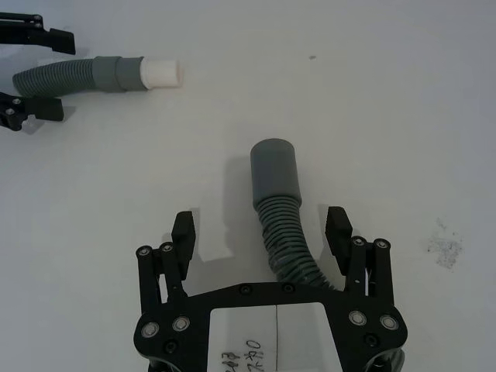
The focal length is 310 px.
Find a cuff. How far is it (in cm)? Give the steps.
Position in the image: (275, 170)
Opposite edges: (251, 174), (296, 171)
Apparent span = sqrt((296 - 251)**2 + (174 - 171)**2) = 45 px
True span ~ 2.5 cm
Distance = focal length * true span / apparent span = 310 * 2.5 / 45 = 17.2 cm
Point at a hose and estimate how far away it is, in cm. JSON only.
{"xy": [284, 239], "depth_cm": 15.8}
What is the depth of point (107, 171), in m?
0.20
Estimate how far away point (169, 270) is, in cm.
14.1
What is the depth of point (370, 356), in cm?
9.5
